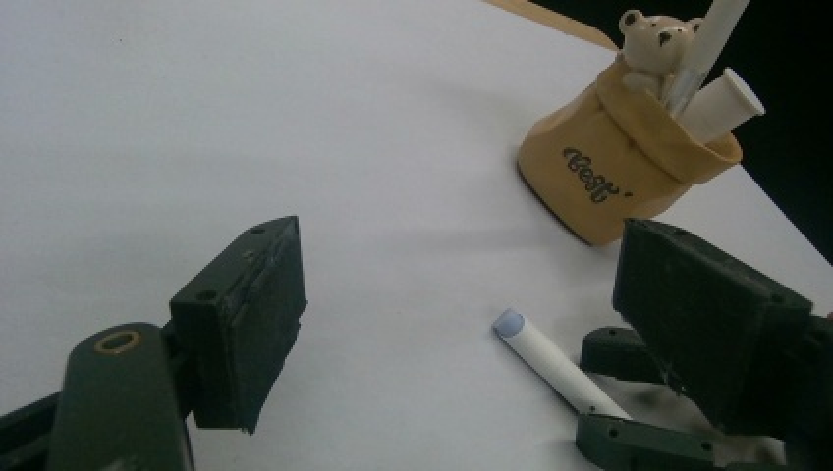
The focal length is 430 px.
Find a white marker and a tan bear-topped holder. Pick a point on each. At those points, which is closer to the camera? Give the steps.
White marker: at (539, 352), depth ≈ 16.5 cm
Tan bear-topped holder: at (611, 161), depth ≈ 20.7 cm
Depths: 16.5 < 20.7
Closer to the camera: white marker
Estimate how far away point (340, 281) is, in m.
0.151
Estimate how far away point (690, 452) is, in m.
0.119
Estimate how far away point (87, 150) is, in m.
0.133
